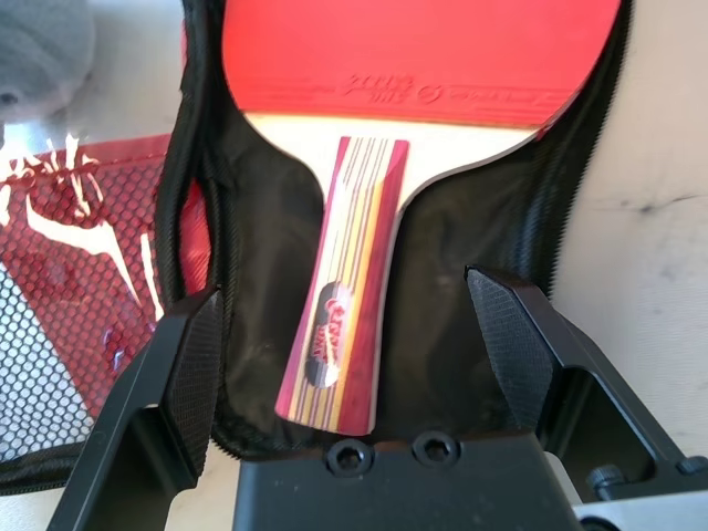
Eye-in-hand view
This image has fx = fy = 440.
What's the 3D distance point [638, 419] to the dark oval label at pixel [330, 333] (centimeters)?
10.0
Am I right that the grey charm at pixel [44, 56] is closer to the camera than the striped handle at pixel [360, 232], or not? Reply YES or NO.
NO
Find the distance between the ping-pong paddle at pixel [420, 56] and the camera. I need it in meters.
0.166
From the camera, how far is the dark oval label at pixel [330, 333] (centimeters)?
15.3
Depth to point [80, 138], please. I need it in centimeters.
20.7
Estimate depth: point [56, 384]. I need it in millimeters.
189
